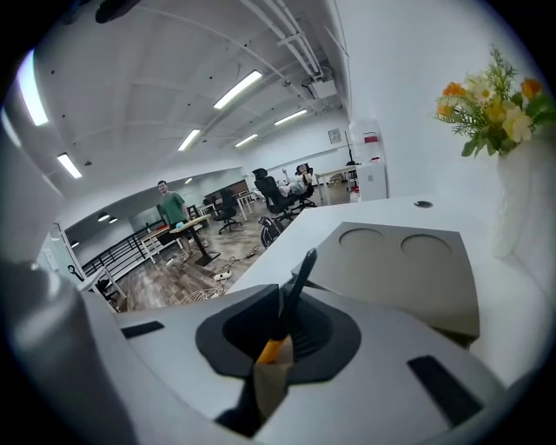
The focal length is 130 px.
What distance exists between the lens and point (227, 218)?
11.314ft

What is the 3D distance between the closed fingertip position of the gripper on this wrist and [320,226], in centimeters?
33.8

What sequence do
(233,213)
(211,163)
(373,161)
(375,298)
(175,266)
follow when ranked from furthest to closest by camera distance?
1. (211,163)
2. (233,213)
3. (175,266)
4. (373,161)
5. (375,298)

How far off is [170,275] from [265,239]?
1.990m

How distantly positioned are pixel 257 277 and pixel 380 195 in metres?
1.474

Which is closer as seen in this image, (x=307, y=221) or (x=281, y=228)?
(x=307, y=221)

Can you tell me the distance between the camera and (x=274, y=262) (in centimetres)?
30.4

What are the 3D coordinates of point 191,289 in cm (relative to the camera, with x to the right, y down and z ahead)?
(-119.1, 90.4, 145.8)

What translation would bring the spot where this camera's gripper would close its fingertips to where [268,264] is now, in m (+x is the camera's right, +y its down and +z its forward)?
(-0.021, 0.048, 0.199)

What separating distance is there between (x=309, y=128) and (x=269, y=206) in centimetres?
436.1

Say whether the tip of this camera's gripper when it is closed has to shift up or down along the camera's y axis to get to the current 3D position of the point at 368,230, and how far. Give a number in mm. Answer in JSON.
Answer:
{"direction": "up", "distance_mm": 37}

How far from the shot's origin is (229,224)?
363.9cm

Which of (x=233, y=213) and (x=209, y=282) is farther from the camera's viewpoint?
(x=233, y=213)

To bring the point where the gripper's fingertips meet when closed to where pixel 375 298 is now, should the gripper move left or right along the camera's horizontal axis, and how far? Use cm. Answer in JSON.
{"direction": "right", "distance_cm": 10.6}

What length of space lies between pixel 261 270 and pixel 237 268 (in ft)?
5.193

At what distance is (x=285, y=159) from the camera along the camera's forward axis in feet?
17.879

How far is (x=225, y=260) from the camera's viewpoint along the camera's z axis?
2004 mm

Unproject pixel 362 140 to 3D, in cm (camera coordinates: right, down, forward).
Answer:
(82.1, -82.1, 107.3)

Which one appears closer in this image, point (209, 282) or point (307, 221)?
point (307, 221)

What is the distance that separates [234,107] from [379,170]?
4131 millimetres

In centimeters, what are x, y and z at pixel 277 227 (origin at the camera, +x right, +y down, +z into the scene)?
(-4.4, 7.0, 185.3)

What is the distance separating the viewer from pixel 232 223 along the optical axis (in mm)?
3708

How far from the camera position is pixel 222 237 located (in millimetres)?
3156

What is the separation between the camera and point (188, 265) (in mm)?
2185

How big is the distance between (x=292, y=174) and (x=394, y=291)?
5.922 metres

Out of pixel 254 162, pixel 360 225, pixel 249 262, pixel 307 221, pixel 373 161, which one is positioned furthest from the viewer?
pixel 254 162

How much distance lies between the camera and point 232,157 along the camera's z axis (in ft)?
18.877
